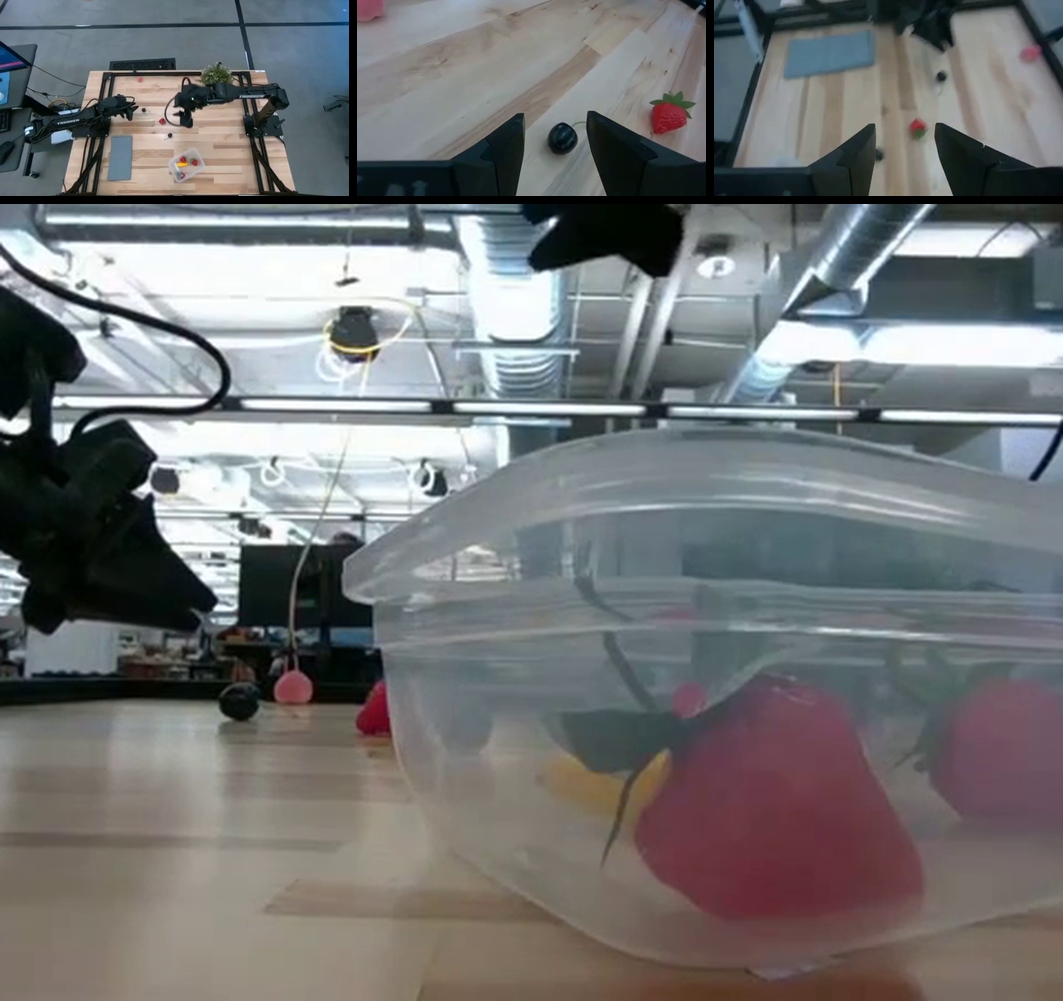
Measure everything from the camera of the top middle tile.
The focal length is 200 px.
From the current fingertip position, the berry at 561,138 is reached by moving 0 inches right, 2 inches down and 2 inches forward.
